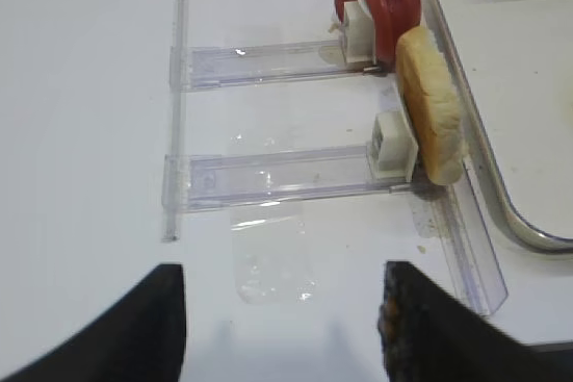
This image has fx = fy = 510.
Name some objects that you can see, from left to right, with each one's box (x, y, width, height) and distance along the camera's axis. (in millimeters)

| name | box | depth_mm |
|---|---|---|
| white plastic block | [342, 1, 33, 62] | 357 |
| white plastic block | [369, 106, 49, 76] | 298 |
| bread slice | [396, 26, 68, 159] | 253 |

